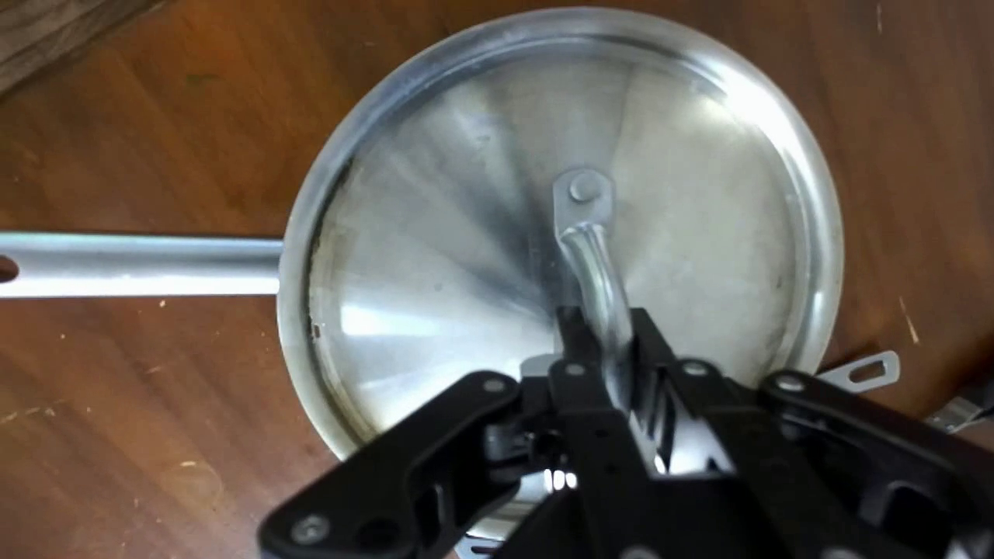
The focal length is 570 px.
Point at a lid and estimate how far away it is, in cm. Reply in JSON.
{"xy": [425, 278], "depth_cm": 18.3}
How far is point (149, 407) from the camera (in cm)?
32.2
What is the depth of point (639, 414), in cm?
14.5
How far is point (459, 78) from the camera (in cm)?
16.8
